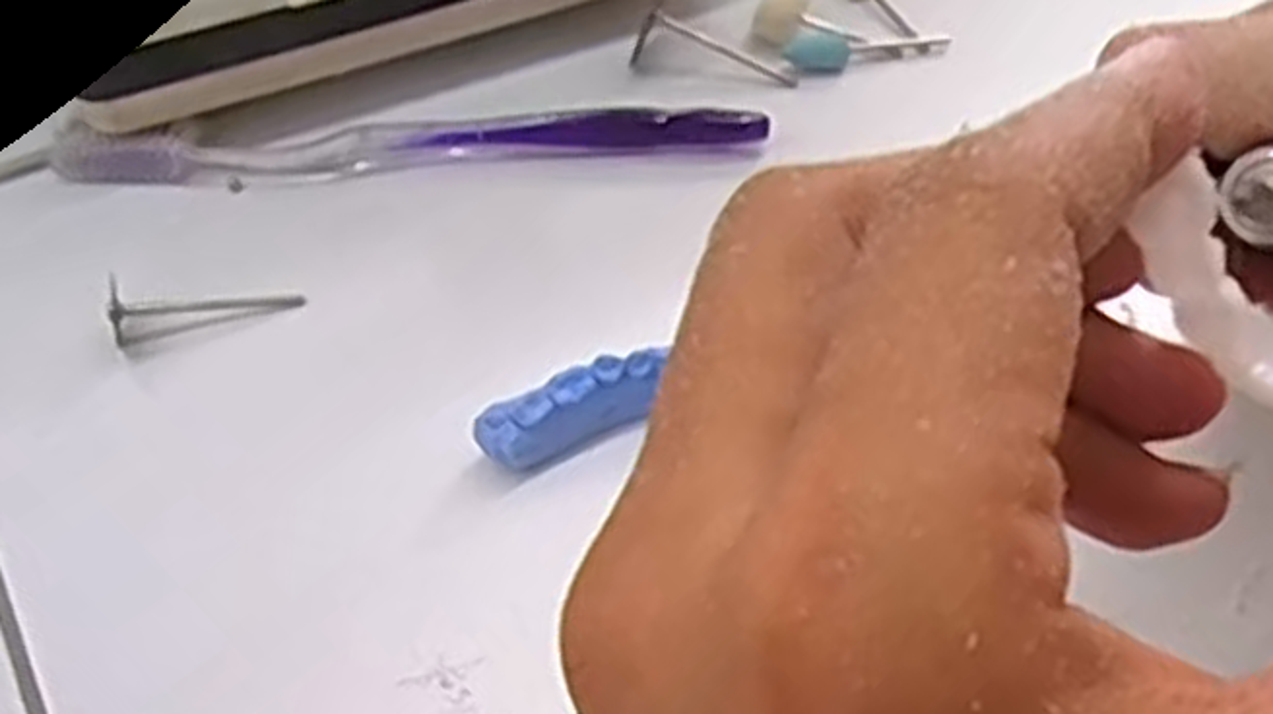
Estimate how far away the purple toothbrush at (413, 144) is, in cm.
35.2
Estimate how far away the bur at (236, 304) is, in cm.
31.6
